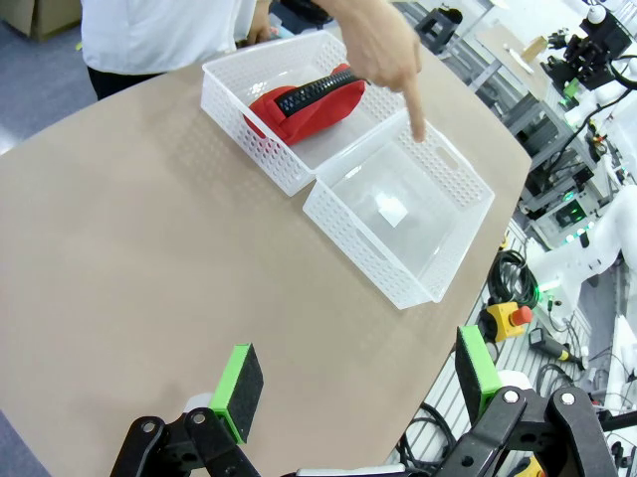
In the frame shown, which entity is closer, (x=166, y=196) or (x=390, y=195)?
(x=166, y=196)

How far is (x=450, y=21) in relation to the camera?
2.764 m

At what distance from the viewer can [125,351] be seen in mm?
313

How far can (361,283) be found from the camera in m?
0.471

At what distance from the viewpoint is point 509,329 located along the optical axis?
67.7 cm

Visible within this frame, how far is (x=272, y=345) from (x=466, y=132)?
2.247 feet

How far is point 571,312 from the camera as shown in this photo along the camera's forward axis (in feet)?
2.624

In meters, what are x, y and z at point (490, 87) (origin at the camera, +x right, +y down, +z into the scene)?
(1.306, -1.200, 2.382)

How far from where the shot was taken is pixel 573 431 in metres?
0.068

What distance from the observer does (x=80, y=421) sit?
261 mm

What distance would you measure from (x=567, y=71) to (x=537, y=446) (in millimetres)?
655

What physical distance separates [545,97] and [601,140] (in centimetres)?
55.1

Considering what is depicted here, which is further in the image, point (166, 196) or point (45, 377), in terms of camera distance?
point (166, 196)

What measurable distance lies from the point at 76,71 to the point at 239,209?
174.8 centimetres

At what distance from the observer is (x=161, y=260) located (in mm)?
370

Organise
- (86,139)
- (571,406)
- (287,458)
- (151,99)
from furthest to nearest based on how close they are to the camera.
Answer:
1. (151,99)
2. (86,139)
3. (287,458)
4. (571,406)

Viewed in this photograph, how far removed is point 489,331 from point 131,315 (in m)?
0.690

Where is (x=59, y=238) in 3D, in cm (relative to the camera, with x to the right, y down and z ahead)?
(-28.7, -0.7, 32.5)

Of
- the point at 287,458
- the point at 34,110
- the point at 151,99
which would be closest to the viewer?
the point at 287,458

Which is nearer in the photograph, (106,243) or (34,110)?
(106,243)

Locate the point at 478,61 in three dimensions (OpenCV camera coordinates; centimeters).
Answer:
(164.9, -191.1, 318.2)

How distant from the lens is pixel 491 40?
1.984 m

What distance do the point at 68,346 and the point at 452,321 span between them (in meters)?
0.503
